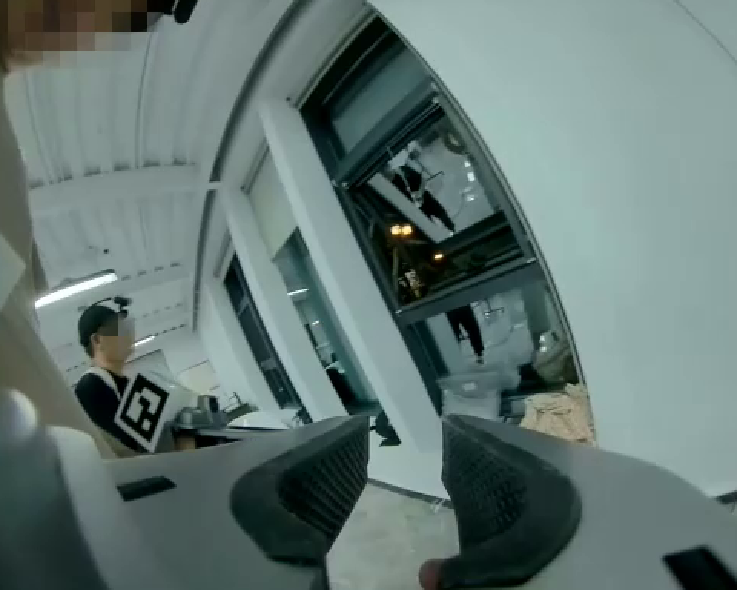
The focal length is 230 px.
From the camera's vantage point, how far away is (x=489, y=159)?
663mm

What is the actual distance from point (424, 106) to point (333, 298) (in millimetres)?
932

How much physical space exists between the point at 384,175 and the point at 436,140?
0.39 m

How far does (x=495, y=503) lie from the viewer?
0.187 feet

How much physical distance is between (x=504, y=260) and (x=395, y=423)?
0.99 m

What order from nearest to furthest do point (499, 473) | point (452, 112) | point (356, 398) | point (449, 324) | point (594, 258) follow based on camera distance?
point (499, 473), point (594, 258), point (452, 112), point (449, 324), point (356, 398)

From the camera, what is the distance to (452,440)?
0.09m

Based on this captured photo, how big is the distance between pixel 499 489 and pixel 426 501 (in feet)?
5.12

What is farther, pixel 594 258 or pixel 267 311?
pixel 267 311

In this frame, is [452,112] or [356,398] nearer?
[452,112]

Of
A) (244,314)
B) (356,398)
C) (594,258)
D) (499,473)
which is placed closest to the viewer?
(499,473)

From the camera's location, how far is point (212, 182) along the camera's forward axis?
5.763ft

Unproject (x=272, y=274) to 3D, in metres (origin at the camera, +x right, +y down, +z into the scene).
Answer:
(-0.757, -0.164, 1.795)

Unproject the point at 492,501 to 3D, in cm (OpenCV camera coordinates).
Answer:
(4.2, 7.6, 5.9)

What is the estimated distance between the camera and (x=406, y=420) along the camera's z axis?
994 mm

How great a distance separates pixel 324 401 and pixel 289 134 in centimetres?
179.8

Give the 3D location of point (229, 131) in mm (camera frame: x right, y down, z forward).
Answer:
(-1048, -1181, 1403)

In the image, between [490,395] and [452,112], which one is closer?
[452,112]

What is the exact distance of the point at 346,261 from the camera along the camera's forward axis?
3.617 feet

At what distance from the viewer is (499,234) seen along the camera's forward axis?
1262 mm

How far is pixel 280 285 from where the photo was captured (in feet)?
5.91

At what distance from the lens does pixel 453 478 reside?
0.09 meters

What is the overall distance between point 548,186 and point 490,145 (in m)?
0.18
